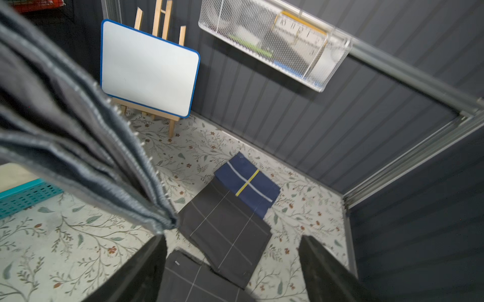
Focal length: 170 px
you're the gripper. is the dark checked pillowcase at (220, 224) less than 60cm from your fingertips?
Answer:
Yes.
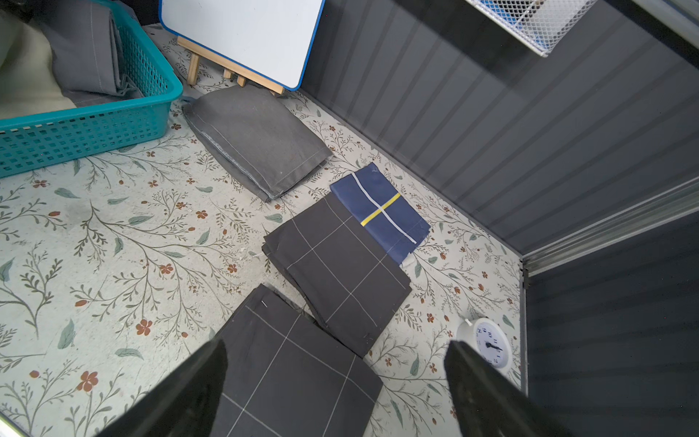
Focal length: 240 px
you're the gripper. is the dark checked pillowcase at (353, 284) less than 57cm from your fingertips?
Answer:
Yes.
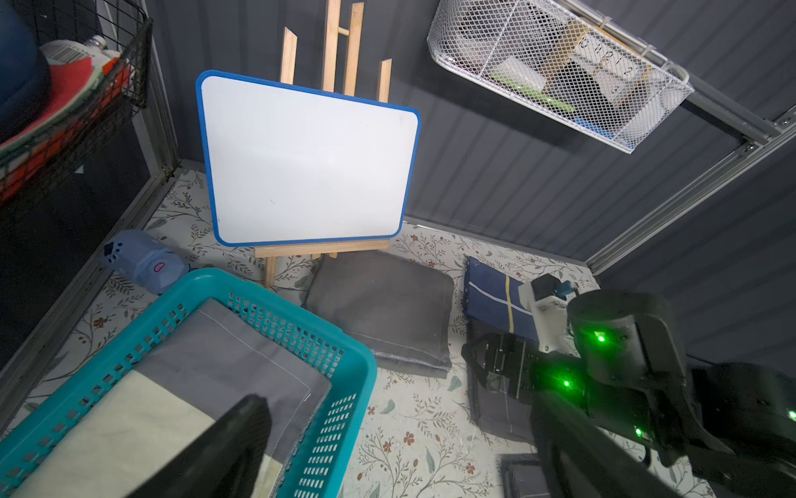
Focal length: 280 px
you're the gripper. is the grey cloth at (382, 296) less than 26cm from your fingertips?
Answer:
No.
